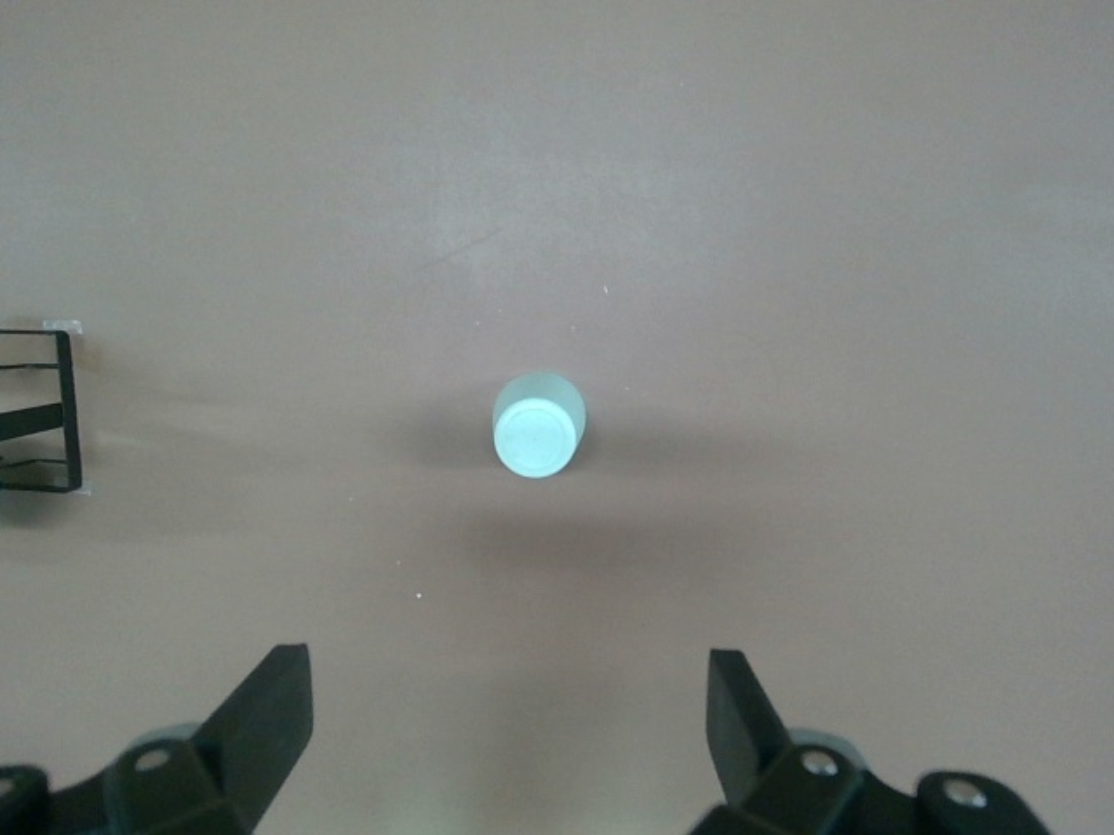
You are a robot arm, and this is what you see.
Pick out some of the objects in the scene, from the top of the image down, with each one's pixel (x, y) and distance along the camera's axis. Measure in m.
- black metal rack: [61, 414]; 0.528 m
- light blue cup: [538, 418]; 0.459 m

